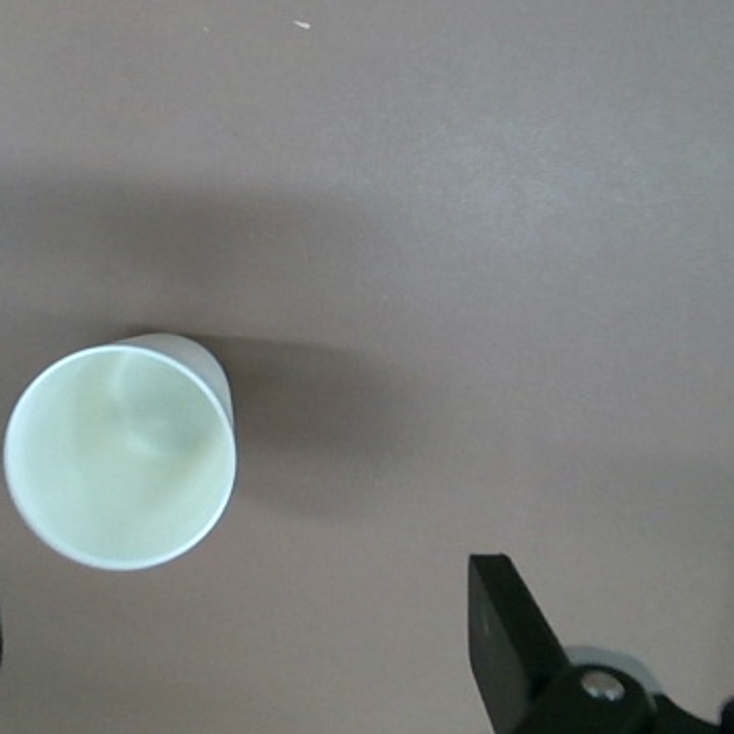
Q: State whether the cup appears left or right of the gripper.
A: Left, I think.
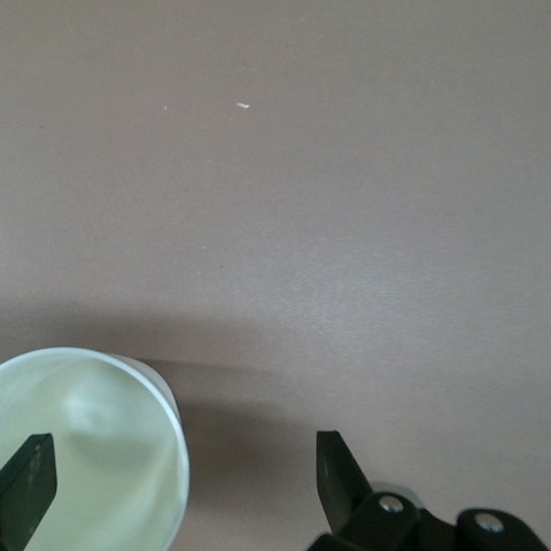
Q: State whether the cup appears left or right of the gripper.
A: Left, I think.
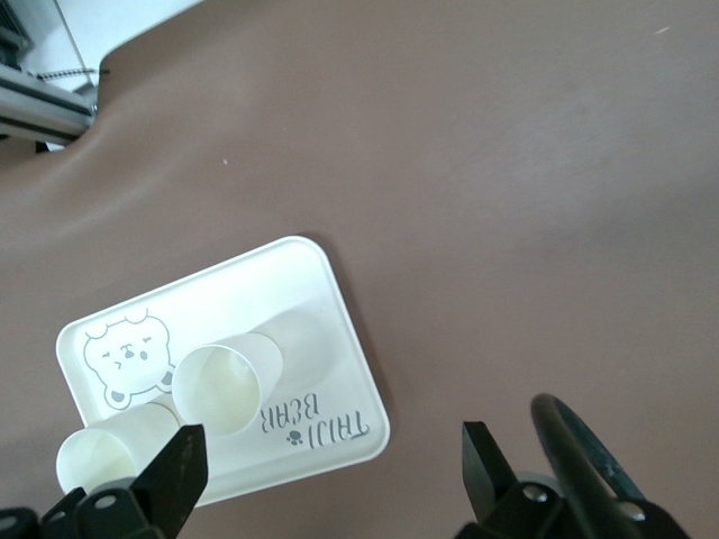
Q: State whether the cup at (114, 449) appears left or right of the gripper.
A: Left, I think.
